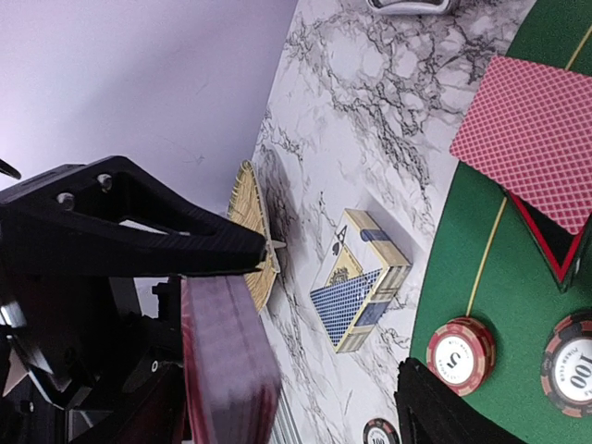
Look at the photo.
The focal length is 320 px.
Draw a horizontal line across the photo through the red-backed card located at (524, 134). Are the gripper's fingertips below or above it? below
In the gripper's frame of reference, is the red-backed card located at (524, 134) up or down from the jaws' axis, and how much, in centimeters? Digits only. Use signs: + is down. -7.3
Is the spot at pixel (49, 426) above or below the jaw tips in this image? below
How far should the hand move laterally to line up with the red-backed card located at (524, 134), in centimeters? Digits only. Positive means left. -10.5
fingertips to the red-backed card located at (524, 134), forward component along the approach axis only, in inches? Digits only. 2.2
